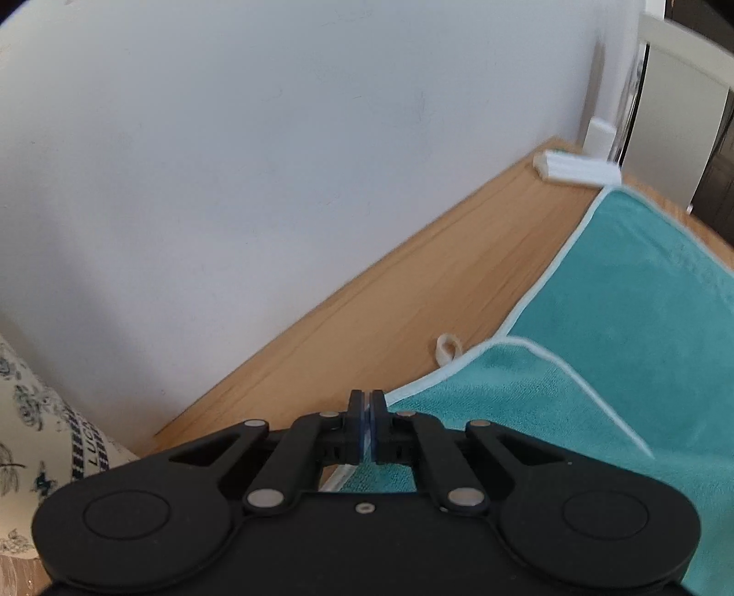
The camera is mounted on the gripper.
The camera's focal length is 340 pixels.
The front-to-back separation from the surface at column 440, row 434 back to the surface at column 316, row 58 is 2.1 in.
The front-to-back separation from the surface at column 410, row 337 back to the surface at column 535, row 217 is 3.6 in.
The front-to-back separation from the surface at column 564, row 470 back to the surface at column 538, row 226 is 10.4 in.
In this image, the depth of the surface at column 487, row 261 is roughly 11.6 in.
